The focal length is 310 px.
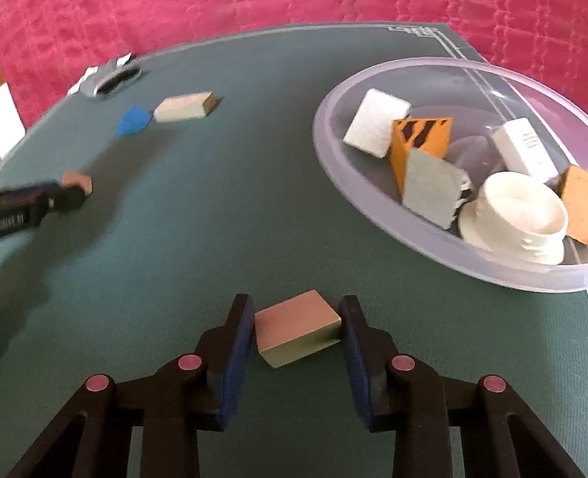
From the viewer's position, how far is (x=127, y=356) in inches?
5.21

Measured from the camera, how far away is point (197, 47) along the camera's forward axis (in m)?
0.47

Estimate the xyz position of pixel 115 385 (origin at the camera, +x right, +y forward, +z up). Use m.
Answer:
(-0.049, 0.070, -0.042)

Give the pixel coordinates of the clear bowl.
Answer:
(520,274)

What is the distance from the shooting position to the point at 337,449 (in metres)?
0.10

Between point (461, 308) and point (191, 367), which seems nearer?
point (191, 367)

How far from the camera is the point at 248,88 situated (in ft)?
0.99

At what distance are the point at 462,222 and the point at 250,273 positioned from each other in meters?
0.11

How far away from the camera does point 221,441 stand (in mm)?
105

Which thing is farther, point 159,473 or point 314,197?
point 314,197

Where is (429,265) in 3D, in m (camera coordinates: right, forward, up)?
(0.067, 0.143, -0.014)

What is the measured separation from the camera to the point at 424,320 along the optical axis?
0.13 meters

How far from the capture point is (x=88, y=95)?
40.4 centimetres

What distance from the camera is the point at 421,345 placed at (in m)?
0.12

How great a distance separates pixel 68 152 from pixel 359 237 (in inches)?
13.80

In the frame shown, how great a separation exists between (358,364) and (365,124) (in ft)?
0.51

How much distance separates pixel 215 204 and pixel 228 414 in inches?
5.63
